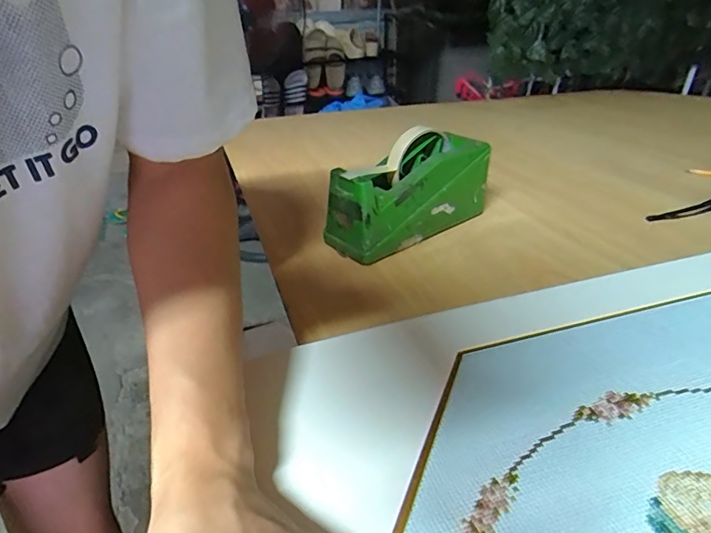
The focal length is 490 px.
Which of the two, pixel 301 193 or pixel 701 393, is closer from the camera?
pixel 701 393

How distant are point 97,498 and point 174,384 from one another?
36.6cm

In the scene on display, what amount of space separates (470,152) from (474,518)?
0.414m

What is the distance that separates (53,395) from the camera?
0.489 m

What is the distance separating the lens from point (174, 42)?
26.4cm

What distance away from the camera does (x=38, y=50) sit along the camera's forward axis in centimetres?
22.4

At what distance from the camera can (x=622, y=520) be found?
279mm

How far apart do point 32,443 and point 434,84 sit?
209.6 cm

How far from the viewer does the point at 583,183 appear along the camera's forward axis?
2.449 ft

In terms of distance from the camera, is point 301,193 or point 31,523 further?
point 301,193

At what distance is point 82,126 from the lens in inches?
10.51

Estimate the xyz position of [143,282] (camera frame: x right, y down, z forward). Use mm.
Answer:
(-145, 11, 326)

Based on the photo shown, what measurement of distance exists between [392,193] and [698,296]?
0.297 m

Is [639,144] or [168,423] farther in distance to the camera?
[639,144]

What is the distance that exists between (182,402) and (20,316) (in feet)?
0.402

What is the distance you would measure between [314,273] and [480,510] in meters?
0.297

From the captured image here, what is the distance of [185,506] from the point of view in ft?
0.762

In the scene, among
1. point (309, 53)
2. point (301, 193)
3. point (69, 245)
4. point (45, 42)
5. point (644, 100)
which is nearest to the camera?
point (45, 42)

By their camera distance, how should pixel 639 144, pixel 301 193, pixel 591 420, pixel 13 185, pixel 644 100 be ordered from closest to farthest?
pixel 13 185, pixel 591 420, pixel 301 193, pixel 639 144, pixel 644 100

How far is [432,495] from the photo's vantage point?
11.46 inches

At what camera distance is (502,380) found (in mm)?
375

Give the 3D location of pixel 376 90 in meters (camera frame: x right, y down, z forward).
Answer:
(0.092, -0.832, 2.351)

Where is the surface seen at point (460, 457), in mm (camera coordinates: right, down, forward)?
(66, 122, 316)
